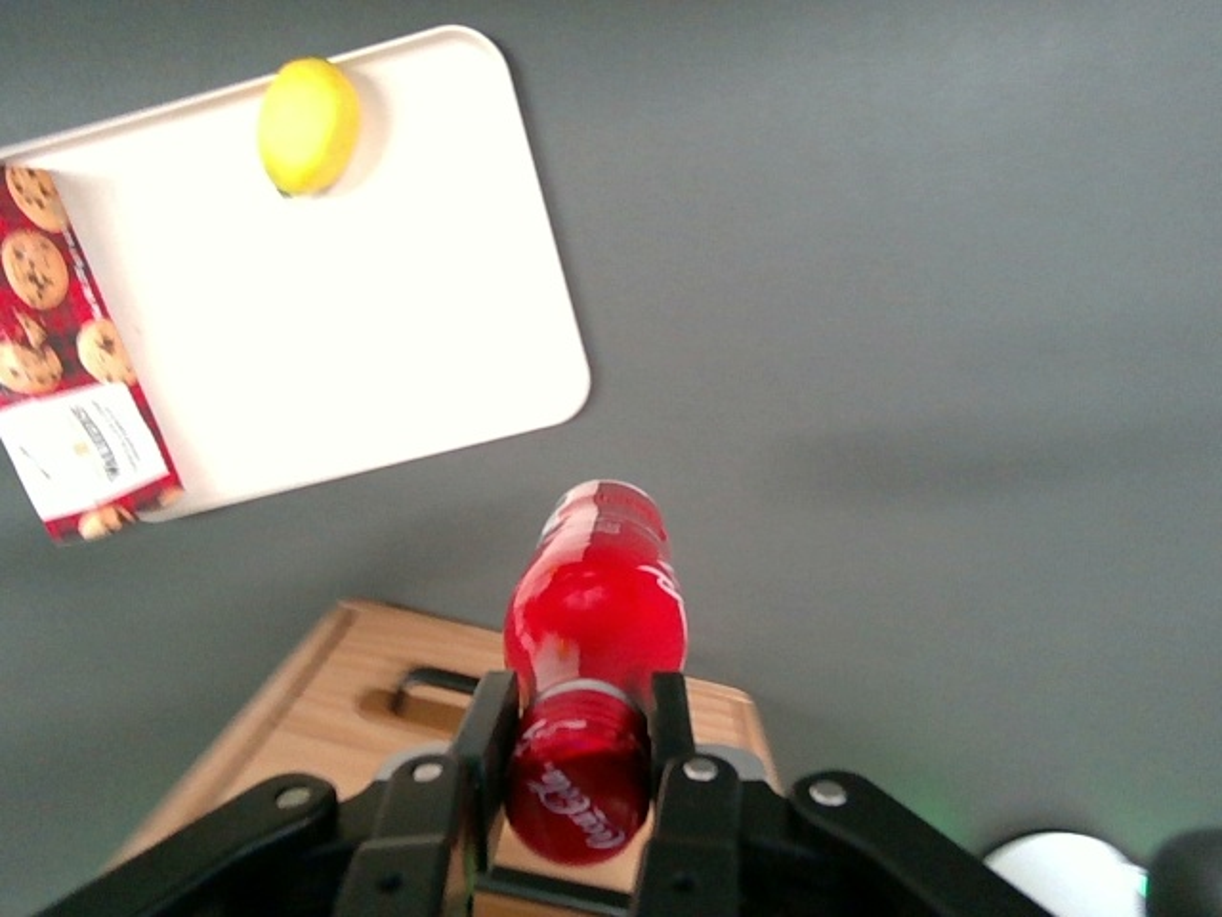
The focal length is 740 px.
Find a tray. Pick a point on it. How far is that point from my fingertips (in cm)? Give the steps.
Where the fingertips would meet: pixel (573, 712), depth ≈ 15.5 cm
Tray: pixel (379, 323), depth ≈ 51.5 cm
Ahead = object depth - fingertip depth = 51.5 - 15.5 = 36.0 cm
Right of the fingertips ≈ -15.9 cm
Down from the fingertips ≈ -14.9 cm
Distance = √(ahead² + right² + down²) = √(36.0² + (-15.9)² + (-14.9)²) = 42.1 cm
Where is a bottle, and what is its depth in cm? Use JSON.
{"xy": [596, 621], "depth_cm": 16.7}
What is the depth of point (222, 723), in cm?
60.7
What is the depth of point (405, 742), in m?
0.43
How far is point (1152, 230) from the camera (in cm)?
50.2
